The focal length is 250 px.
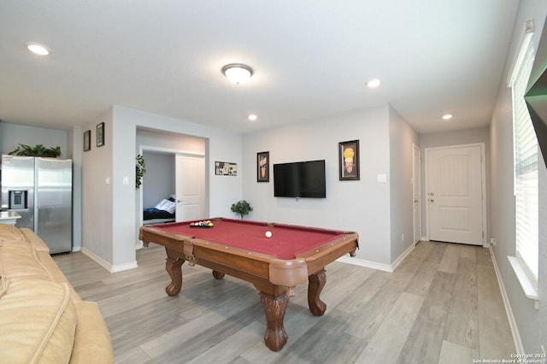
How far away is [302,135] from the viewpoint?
4.48 metres

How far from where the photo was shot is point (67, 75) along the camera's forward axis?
2602 millimetres

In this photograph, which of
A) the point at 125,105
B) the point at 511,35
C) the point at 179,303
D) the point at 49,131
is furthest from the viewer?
the point at 49,131

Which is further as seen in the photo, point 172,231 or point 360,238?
point 360,238

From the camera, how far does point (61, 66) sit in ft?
7.87

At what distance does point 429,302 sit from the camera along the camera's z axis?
2.54m

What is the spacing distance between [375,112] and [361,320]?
2750mm

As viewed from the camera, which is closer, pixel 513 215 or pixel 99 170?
pixel 513 215

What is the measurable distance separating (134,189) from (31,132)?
2904mm

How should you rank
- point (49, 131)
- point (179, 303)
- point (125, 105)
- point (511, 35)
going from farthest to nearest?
point (49, 131) > point (125, 105) > point (179, 303) > point (511, 35)

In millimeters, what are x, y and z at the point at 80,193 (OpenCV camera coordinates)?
(-3708, 222, 4801)

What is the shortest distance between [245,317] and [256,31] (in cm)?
241

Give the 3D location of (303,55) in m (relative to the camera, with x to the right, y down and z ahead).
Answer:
(0.27, -1.13, 2.24)

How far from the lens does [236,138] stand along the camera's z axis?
17.7ft

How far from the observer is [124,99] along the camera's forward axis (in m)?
3.31

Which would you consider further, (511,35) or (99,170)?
(99,170)

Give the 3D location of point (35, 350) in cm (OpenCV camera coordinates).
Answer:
(-45, 32, 47)

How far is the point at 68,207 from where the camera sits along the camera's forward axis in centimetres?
456

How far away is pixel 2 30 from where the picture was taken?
1.86 meters

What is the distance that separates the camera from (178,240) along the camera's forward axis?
226 cm

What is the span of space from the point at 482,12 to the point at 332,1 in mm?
1071

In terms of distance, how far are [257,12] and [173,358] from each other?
2448 mm

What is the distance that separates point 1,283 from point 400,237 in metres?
4.32
